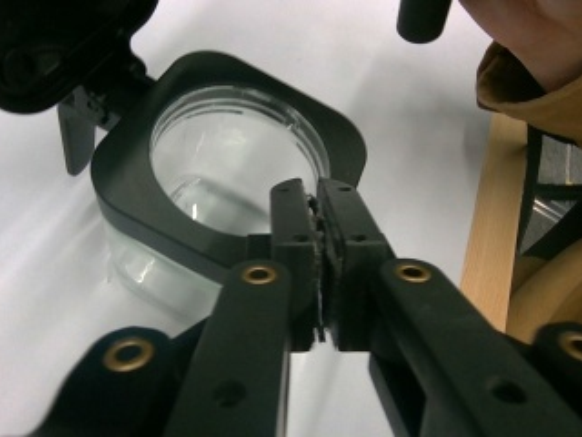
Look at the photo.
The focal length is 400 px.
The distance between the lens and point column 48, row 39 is 4.0 in.
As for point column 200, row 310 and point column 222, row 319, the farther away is point column 200, row 310.
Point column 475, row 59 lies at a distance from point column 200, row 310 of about 12.5 in.
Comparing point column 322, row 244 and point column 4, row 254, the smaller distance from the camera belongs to point column 322, row 244.
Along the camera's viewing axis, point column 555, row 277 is 10.0 in out.
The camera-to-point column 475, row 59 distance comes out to 13.6 in.
